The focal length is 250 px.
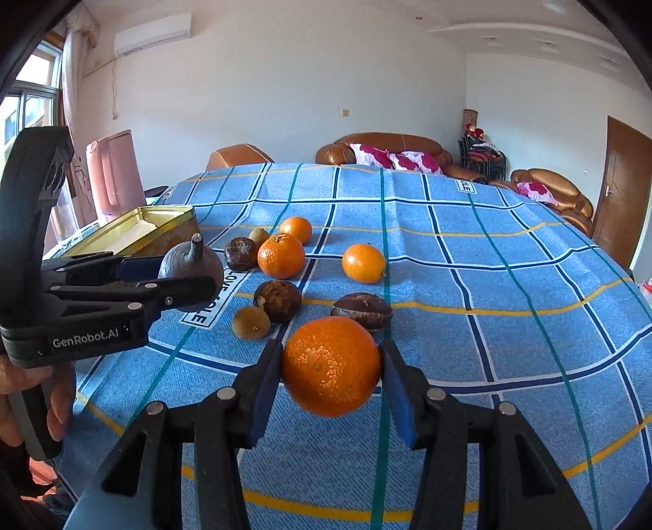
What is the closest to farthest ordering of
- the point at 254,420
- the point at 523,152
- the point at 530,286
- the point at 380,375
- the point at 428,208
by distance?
the point at 254,420
the point at 380,375
the point at 530,286
the point at 428,208
the point at 523,152

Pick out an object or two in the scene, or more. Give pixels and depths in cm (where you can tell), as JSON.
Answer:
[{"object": "tin box", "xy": [146, 228]}, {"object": "purple fruit", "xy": [191, 263], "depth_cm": 14.5}, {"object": "cloth", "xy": [509, 265], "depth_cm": 24.6}]

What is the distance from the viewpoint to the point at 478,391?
130 millimetres

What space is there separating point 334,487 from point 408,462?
0.040 metres

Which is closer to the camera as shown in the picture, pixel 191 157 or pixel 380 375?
pixel 380 375

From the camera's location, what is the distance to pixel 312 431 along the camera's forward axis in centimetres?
12.0

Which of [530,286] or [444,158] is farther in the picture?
[444,158]

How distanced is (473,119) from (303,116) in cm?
306.4

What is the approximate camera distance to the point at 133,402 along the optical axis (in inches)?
4.74

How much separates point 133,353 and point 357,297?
192 millimetres

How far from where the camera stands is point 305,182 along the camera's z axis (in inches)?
16.48

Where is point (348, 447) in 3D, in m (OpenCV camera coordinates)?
(0.010, 0.088, 0.112)

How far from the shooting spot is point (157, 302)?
0.108m

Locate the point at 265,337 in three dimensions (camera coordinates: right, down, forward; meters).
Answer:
(-0.048, 0.043, 0.181)

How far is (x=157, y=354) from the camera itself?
0.159 m

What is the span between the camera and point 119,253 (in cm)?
20.1

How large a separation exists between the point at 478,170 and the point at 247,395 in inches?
161.07

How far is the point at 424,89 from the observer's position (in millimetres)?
2662
